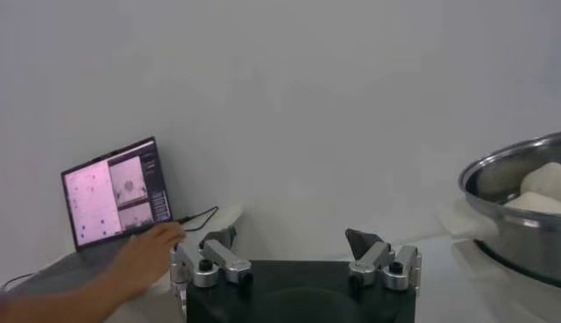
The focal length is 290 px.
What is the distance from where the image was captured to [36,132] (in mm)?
906

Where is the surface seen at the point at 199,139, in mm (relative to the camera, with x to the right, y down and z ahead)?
(-222, -61, 777)

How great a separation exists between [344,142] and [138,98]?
1.892ft

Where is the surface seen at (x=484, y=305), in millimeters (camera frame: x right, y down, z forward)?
(319, 225, 449)

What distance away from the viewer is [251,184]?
30.04 inches

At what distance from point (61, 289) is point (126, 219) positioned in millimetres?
263

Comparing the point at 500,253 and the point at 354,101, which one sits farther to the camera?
the point at 354,101

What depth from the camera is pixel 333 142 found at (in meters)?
0.694

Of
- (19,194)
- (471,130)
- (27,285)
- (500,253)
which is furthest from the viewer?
(19,194)

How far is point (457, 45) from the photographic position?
0.594 metres

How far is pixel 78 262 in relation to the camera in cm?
72.0

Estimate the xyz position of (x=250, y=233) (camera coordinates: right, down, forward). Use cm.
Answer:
(-8.7, 19.1, 78.8)

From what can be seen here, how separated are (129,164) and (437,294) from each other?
800 mm

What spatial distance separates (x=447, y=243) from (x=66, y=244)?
1132 millimetres

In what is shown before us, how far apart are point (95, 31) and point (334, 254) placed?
89.1 centimetres

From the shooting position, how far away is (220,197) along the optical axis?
790 millimetres

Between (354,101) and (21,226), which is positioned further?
(21,226)

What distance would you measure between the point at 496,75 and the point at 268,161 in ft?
1.741

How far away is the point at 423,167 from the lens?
0.655 m

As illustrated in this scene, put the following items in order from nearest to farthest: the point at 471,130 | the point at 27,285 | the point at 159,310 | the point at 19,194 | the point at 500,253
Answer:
the point at 500,253, the point at 471,130, the point at 27,285, the point at 159,310, the point at 19,194

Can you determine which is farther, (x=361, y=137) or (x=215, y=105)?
(x=215, y=105)

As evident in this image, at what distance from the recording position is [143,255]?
475mm

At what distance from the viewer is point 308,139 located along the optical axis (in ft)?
2.320
